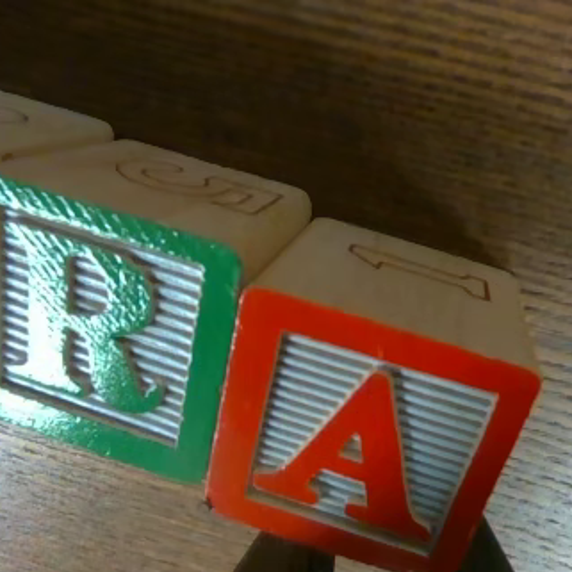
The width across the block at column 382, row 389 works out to 3 centimeters.
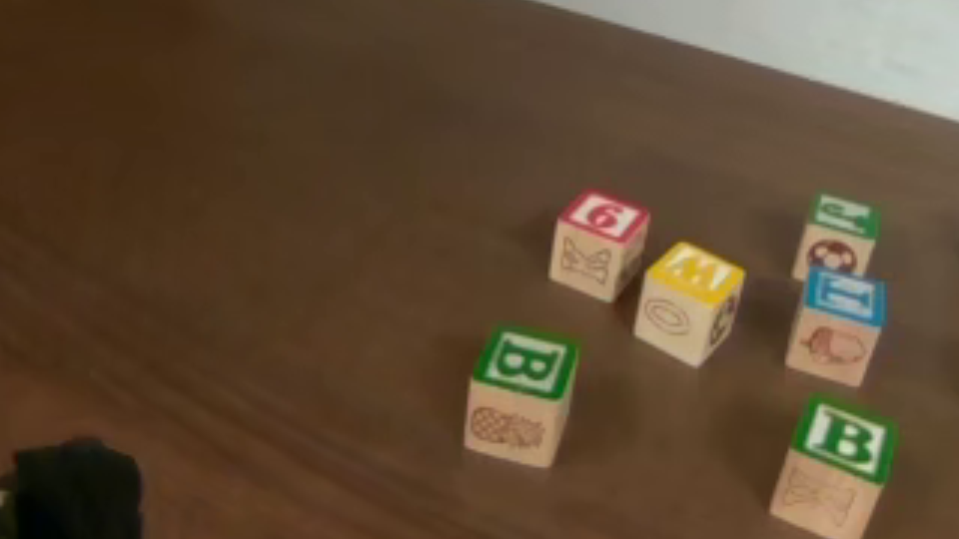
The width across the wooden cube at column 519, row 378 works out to 3 centimeters.
